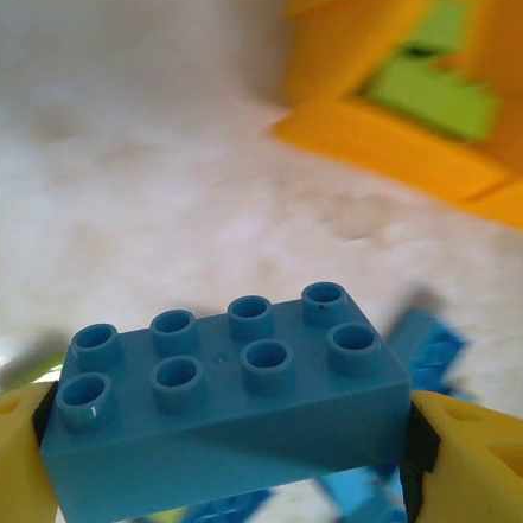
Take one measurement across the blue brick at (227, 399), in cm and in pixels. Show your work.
True size: about 6.3 cm
Edge pixels: (45, 435), (403, 366)
Size in pixels = sqrt((403 - 45)^2 + (435 - 366)^2) = 365 px
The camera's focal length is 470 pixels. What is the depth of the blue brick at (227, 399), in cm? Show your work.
Distance from the camera = focal length * true size / size in pixels = 470 * 6.3 / 365 = 8.1 cm
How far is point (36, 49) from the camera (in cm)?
15.9
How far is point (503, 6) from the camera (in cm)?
20.9
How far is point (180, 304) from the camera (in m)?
0.203
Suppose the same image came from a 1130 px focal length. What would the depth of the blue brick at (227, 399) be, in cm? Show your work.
Distance from the camera = focal length * true size / size in pixels = 1130 * 6.3 / 365 = 19.5 cm
